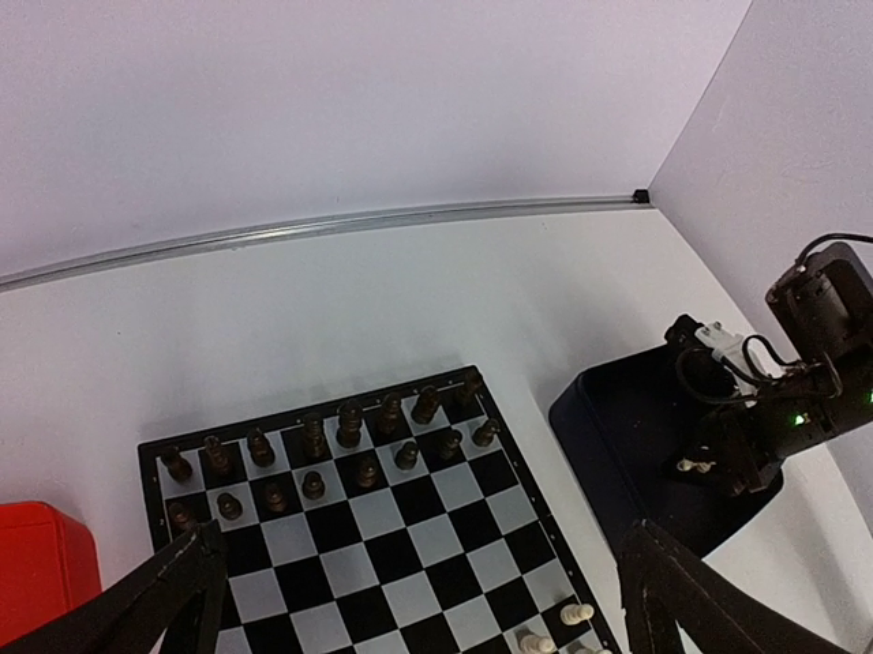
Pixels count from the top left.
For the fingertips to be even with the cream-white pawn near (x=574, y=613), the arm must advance 9.2 cm.
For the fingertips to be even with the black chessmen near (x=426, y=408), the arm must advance 21.3 cm.
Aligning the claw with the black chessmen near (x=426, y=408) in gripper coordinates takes 0.1 cm to the right and 11.3 cm down.
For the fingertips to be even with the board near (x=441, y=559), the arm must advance 12.9 cm.
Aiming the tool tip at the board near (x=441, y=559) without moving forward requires 1.2 cm to the right and 18.4 cm down.
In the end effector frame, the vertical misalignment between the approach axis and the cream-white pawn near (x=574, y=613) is 21.1 cm down.
